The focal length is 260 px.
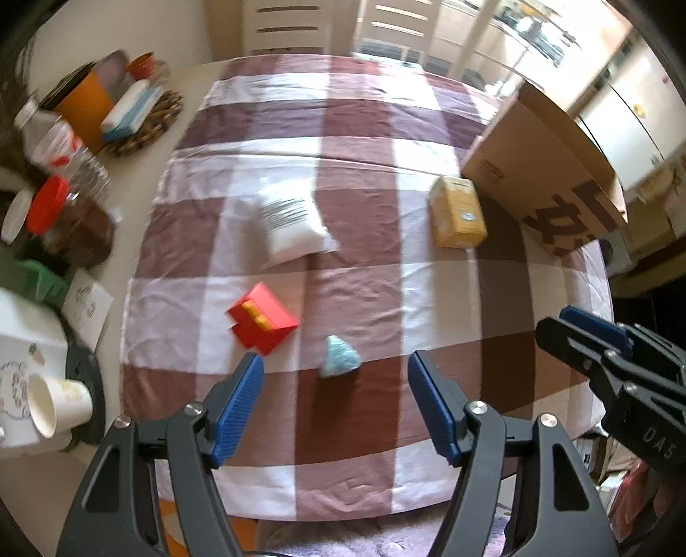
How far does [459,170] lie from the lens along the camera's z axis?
35.0cm

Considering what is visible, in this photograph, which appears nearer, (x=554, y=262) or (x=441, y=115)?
(x=554, y=262)

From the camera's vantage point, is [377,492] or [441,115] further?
[441,115]

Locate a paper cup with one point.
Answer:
(58,403)

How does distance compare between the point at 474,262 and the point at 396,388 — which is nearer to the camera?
the point at 396,388

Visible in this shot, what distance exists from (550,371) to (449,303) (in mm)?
217

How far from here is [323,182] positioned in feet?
1.025

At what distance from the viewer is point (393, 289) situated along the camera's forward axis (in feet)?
0.940

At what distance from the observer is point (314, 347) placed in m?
0.261

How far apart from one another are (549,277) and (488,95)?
0.490m

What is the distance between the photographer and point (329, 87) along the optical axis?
372 mm

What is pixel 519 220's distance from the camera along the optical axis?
335 millimetres

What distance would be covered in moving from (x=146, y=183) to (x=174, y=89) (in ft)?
0.882

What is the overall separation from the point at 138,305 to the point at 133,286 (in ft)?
0.089

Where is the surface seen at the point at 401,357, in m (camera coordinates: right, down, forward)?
(0.069, 0.075, 0.268)

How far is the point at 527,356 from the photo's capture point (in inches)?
11.22

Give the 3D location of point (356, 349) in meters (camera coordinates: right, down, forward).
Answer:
(0.020, 0.064, 0.265)

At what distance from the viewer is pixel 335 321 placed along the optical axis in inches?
10.62
